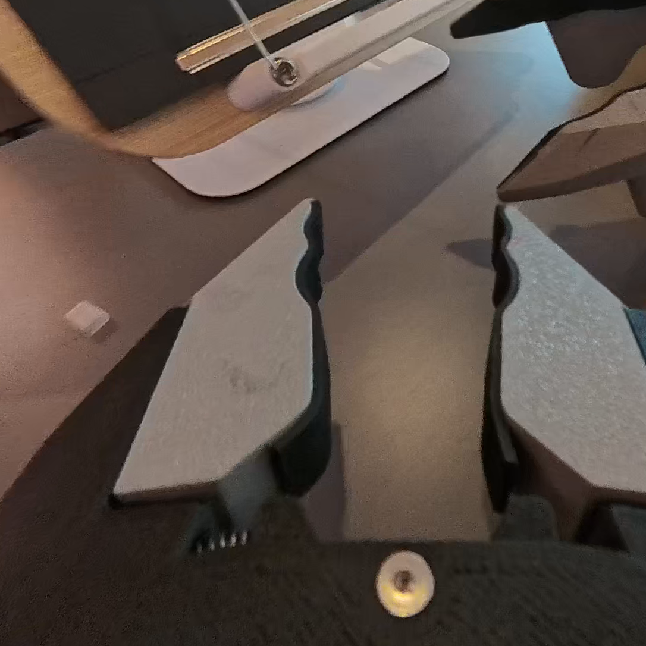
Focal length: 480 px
Query: Quick one: depth of the point at <557, 392> in centimetres? Say it as you would aloud.
Result: seven centimetres
Query: At what distance from the camera does the point at <174, 239> appear in centimetres? Say it as you would aloud.
Result: twenty-seven centimetres
Query: Tell me the distance from the viewpoint to the point at <102, 458>. Give it in centimetres. Say it as you would aloud.
Result: eight centimetres
Query: Tell which is farther away: the point at <133, 495> or the point at <548, 275>.
Result: the point at <548, 275>
Query: Need the farther of the point at <630, 210> and the point at <635, 318> from the camera.
Result: the point at <630, 210>
Query: Measure how far the point at <548, 275> and the point at <630, 210> are from each other. Give it in centimetres. Say it as you would aloud.
Result: nineteen centimetres
